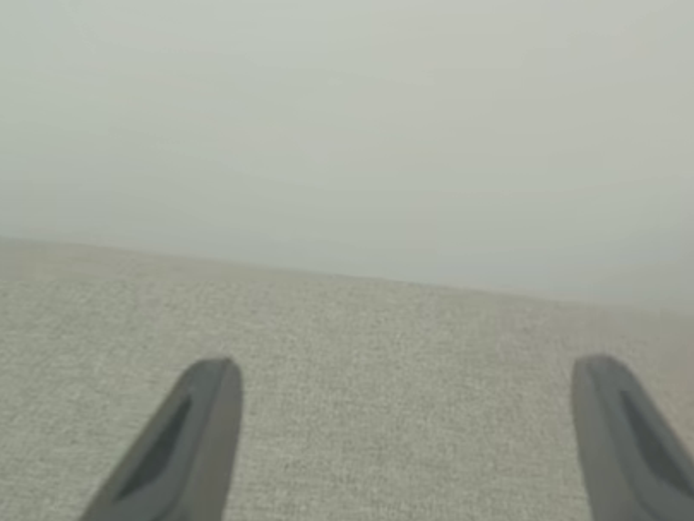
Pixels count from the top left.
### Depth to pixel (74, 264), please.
0.454 meters

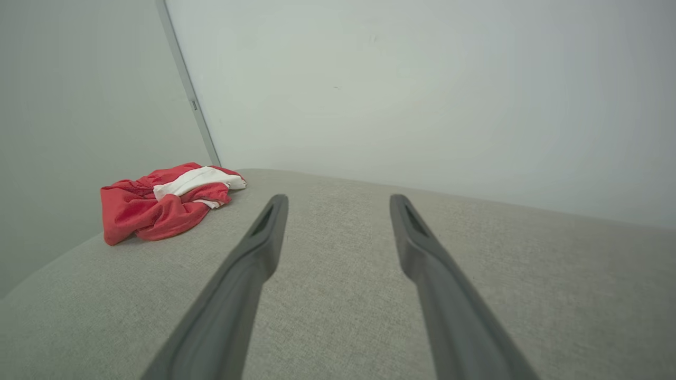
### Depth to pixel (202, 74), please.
0.865 meters

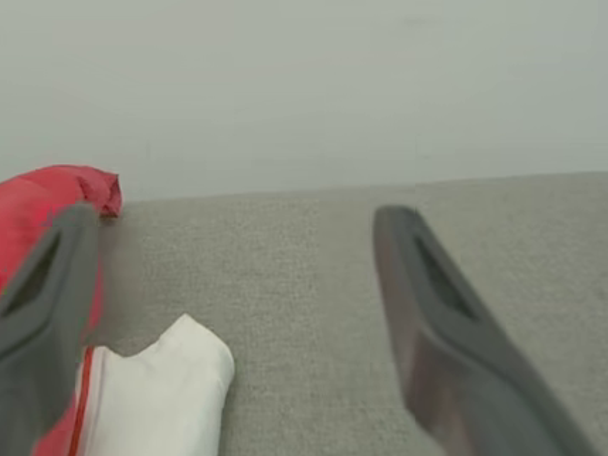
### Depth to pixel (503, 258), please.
0.381 meters

